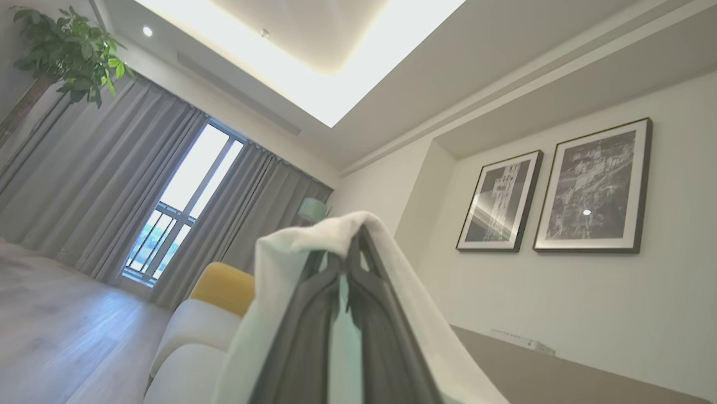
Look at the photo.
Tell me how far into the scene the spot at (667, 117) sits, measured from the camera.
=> 1.32 m
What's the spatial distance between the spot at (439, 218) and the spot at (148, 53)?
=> 3.49 m
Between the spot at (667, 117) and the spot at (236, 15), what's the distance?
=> 2.88 m
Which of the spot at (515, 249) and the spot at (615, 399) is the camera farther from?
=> the spot at (515, 249)
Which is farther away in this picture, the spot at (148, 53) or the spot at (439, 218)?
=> the spot at (148, 53)
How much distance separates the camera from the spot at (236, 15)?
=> 2.55 m
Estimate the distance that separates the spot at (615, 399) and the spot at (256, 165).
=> 3.53 m
